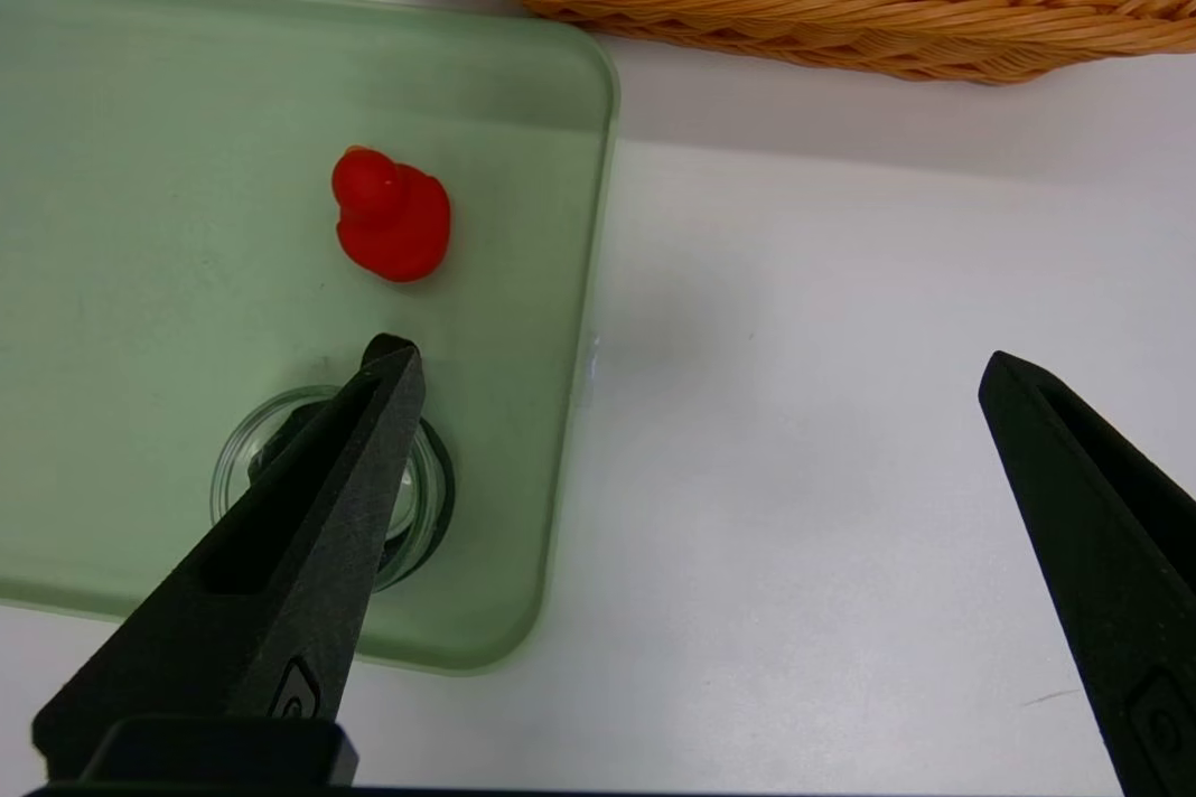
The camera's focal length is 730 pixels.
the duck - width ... 4.5 centimetres.
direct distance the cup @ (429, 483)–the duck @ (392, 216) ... 10.4 centimetres.
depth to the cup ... 25.4 centimetres.
